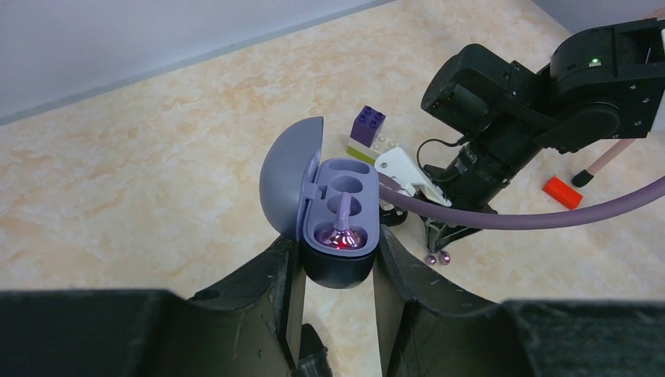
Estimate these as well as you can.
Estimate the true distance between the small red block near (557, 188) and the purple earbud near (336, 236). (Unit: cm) 51.1 cm.
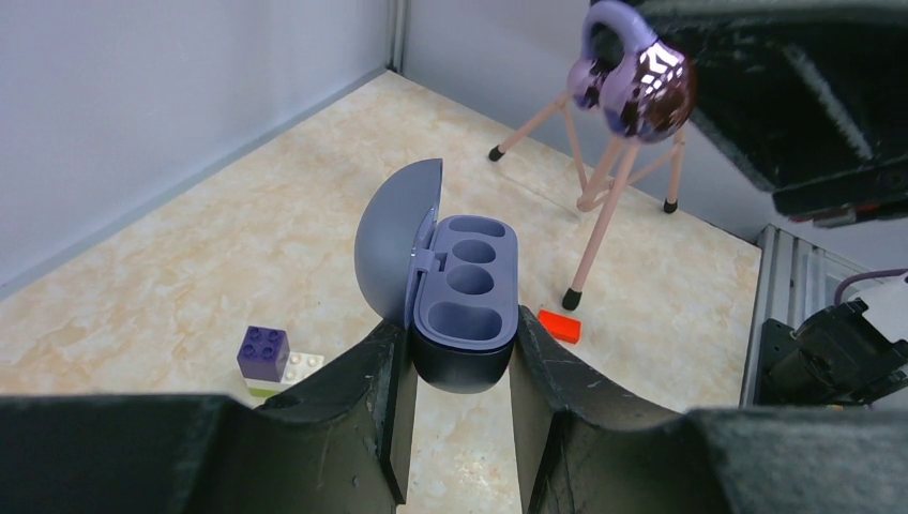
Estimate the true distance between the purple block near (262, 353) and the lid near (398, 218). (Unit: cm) 31.6 cm.
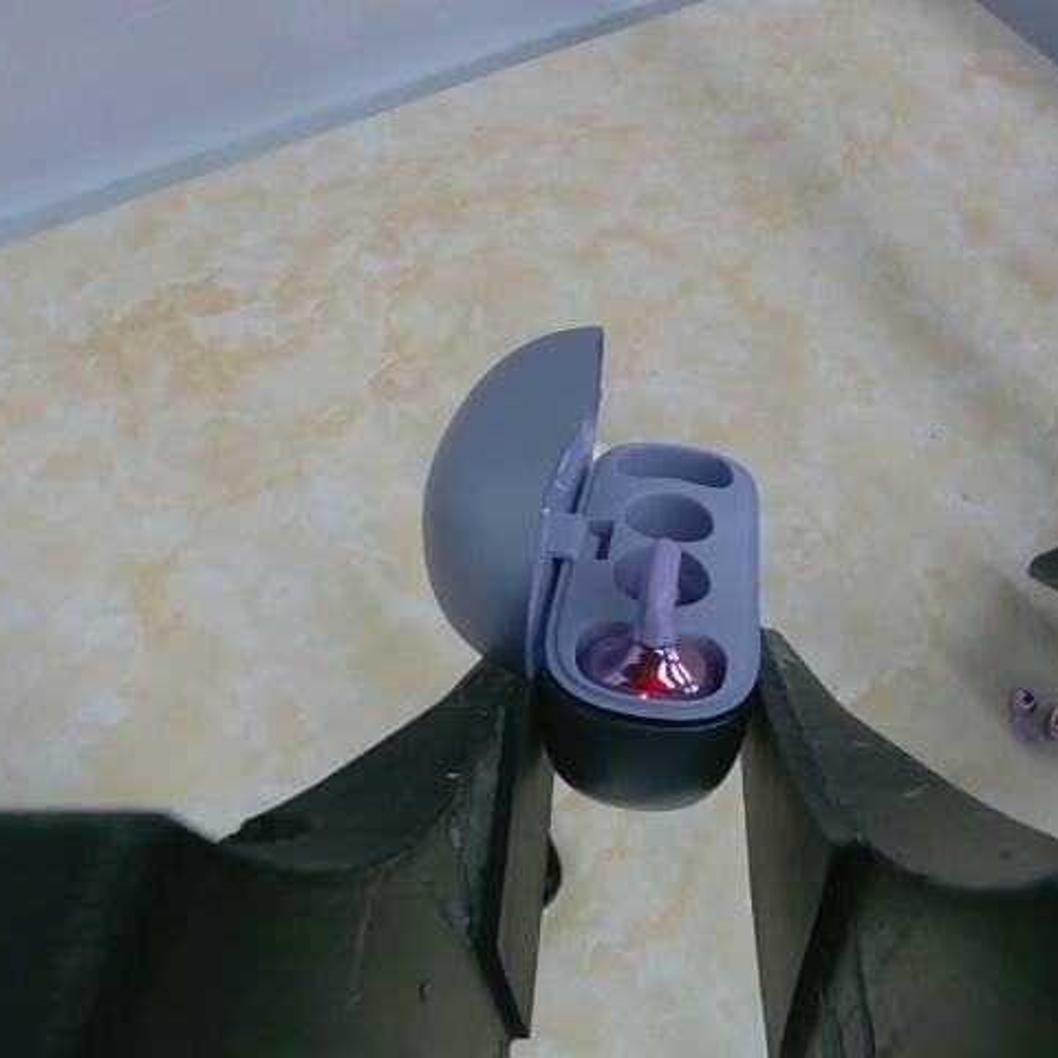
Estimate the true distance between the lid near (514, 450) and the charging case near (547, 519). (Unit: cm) 0.9 cm.
